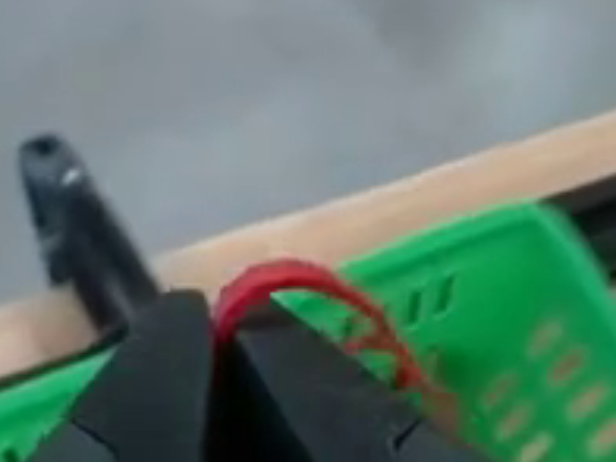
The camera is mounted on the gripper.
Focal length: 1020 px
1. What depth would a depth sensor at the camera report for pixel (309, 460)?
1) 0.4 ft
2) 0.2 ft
2
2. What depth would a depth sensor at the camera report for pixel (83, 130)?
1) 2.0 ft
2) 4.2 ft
2
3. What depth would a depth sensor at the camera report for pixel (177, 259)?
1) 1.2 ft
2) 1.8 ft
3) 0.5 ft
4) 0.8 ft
4
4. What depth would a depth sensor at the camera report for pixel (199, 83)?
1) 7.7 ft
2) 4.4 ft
2
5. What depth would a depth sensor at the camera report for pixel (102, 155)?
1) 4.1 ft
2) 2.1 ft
1
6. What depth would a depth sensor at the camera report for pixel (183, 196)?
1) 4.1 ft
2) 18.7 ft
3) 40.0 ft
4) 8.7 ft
1
